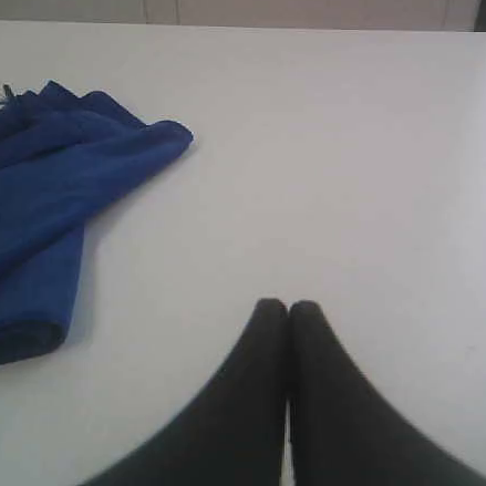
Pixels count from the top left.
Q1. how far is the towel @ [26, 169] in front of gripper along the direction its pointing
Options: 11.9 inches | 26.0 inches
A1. 11.9 inches

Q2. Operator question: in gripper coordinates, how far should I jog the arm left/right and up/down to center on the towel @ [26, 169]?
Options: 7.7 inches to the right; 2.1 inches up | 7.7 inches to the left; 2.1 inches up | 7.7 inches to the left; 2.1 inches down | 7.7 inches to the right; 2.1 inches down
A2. 7.7 inches to the left; 2.1 inches down

